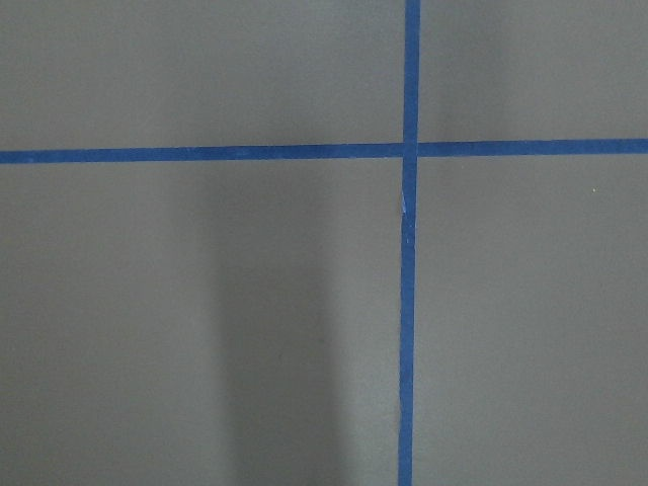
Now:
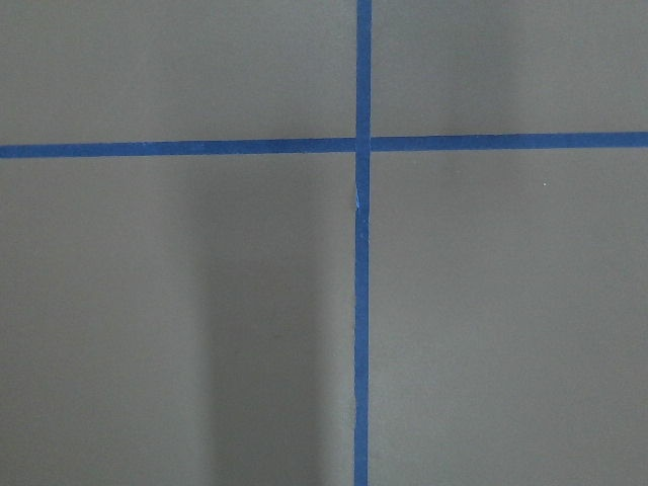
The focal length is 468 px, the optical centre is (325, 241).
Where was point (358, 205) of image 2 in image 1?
[405, 210]
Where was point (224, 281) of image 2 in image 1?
[268, 286]
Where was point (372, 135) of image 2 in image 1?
[419, 140]
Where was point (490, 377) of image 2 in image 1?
[536, 381]
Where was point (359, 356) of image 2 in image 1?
[405, 361]
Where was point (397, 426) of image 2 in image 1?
[442, 430]
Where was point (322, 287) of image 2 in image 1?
[367, 292]
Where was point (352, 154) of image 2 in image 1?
[399, 159]
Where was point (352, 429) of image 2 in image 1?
[397, 433]
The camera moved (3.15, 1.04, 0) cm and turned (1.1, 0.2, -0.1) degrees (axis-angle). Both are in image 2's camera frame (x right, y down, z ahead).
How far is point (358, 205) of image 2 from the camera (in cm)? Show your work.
Same point in image 1: (405, 210)
Lens distortion: small
With the camera's turn undone = (405, 210) rotated by (-1.1, -0.2, 0.1) degrees = (403, 219)
Shift in x = 403 - 358 = 45 px
Pixels from centre = 403 - 325 = 78 px
Depth = (focal length × move right - pixels from centre × move ahead) / shift = (468 × 3.15 - 78 × 0) / 45 = (1474.2 - 0) / 45 = 1474.2 / 45 = 32.8 cm
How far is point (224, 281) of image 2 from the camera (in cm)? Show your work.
Same point in image 1: (268, 286)
Lens distortion: small
With the camera's turn undone = (268, 286) rotated by (-1.1, -0.2, 0.1) degrees = (266, 295)
Shift in x = 266 - 224 = 42 px
Pixels from centre = 266 - 325 = -59 px
Depth = (focal length × move right - pixels from centre × move ahead) / shift = (468 × 3.15 - (-59) × 0) / 42 = (1474.2 - 0) / 42 = 1474.2 / 42 = 35.1 cm
